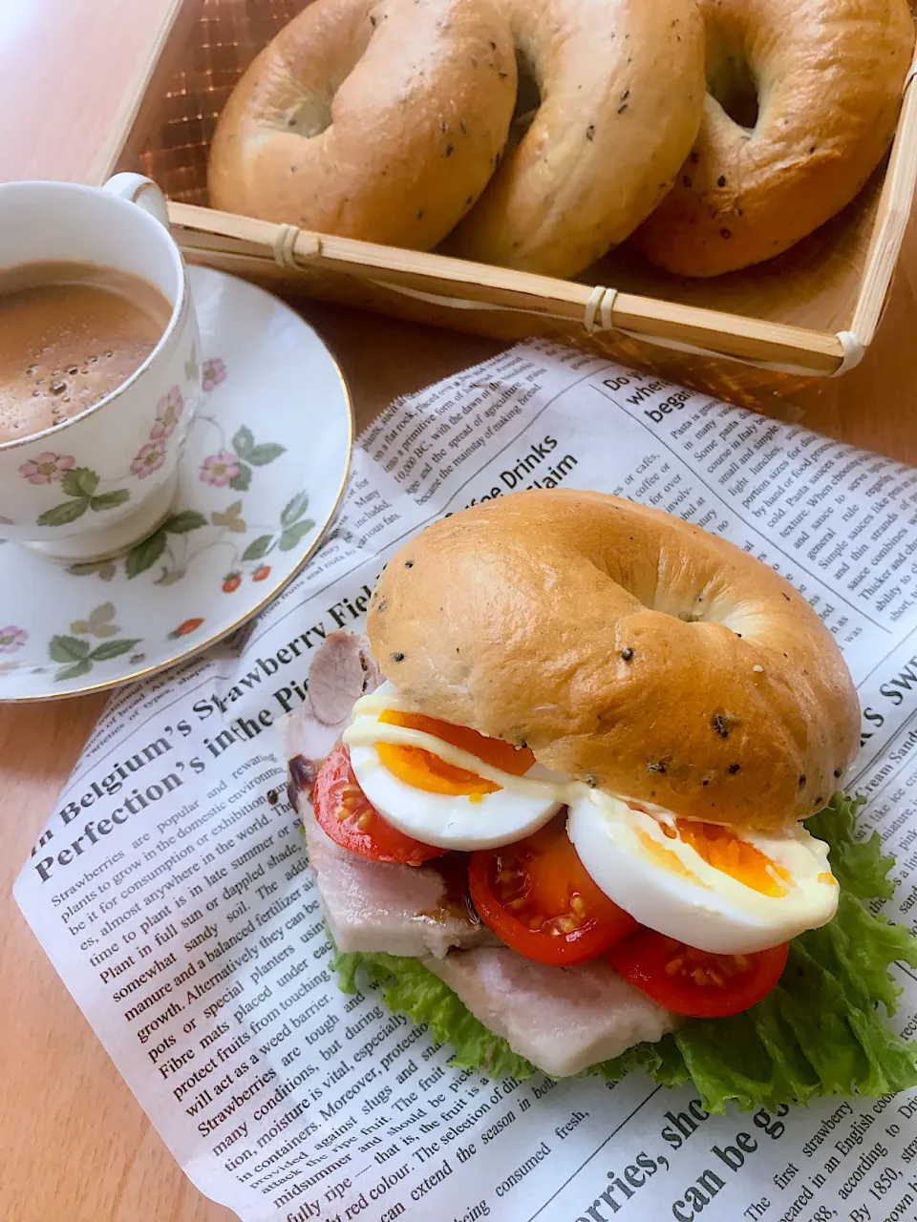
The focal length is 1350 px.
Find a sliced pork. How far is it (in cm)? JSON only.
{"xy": [551, 1007], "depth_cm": 29.3}
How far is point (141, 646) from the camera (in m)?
0.333
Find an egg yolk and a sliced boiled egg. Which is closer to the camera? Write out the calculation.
Egg yolk: pixel (437, 768), depth ≈ 28.6 cm
Sliced boiled egg: pixel (704, 875), depth ≈ 26.0 cm
Depths: 26.0 < 28.6
Closer to the camera: sliced boiled egg
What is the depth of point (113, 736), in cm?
33.3
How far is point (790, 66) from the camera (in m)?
0.381
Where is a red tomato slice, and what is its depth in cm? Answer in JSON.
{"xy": [697, 974], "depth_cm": 28.4}
